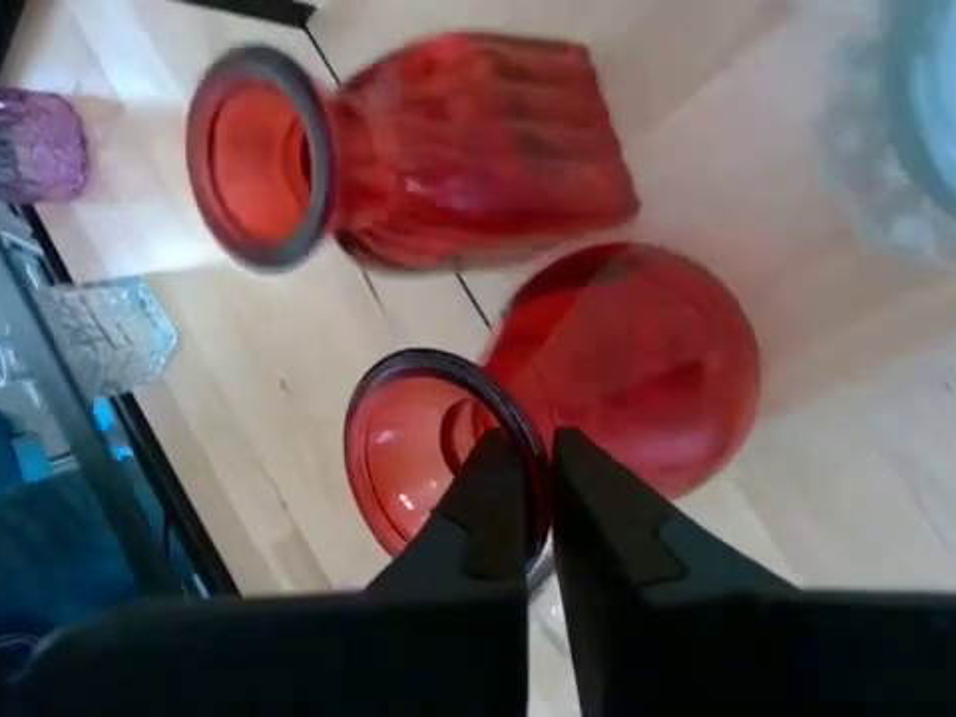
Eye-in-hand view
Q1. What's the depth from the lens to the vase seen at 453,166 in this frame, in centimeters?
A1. 12.6 cm

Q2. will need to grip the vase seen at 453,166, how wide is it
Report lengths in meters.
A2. 0.044 m

